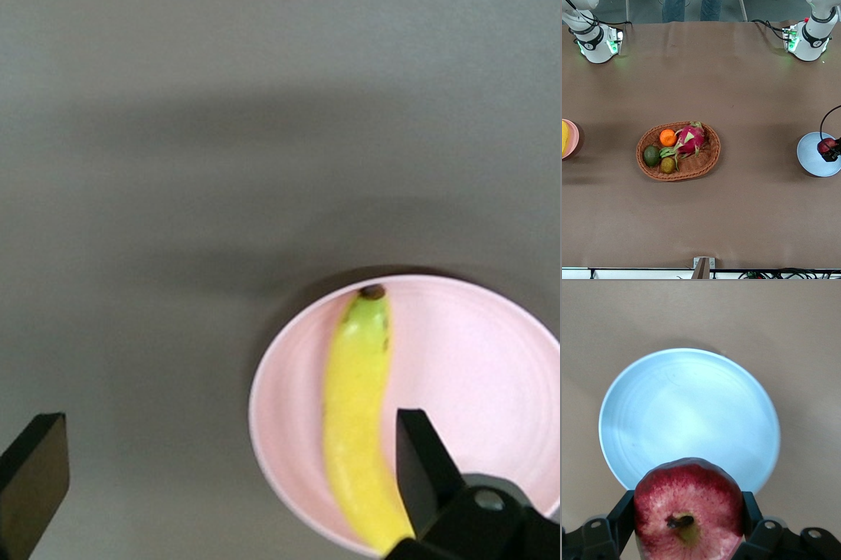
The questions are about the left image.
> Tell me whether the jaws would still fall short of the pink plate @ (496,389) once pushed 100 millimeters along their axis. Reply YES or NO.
YES
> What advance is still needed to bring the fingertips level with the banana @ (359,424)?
Still 0.15 meters.
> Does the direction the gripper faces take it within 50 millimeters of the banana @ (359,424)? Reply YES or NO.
NO
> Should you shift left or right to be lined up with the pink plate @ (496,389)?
right
